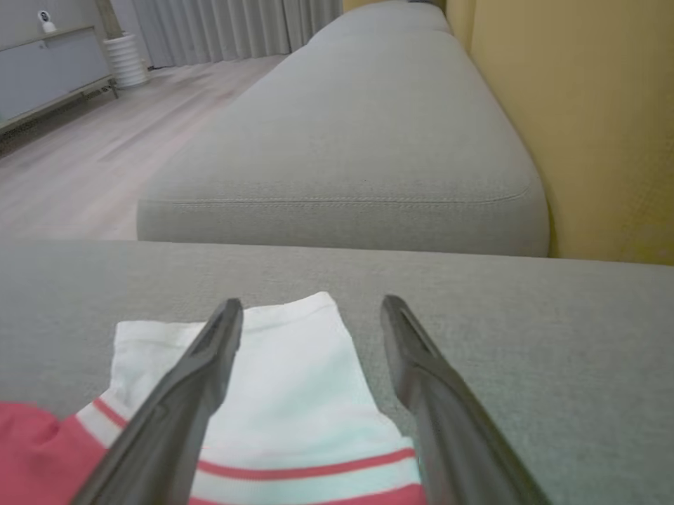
Operator: Checking: how far is the spot at (53, 269) from the spot at (193, 81)?
a) 1693 millimeters
b) 953 millimeters
c) 5344 millimeters
d) 3008 millimeters
Robot: d)
Operator: Could you figure out which of the spot at (53, 269) and the spot at (193, 81) is farther away?
a) the spot at (193, 81)
b) the spot at (53, 269)
Robot: a)
Operator: Compared with the spot at (520, 309), is the spot at (163, 42) farther from the camera?
a) No
b) Yes
Robot: b)
Operator: Please tell me the depth of the spot at (5, 35) as seen from the camera.
a) 2064 millimeters
b) 3635 millimeters
Robot: a)
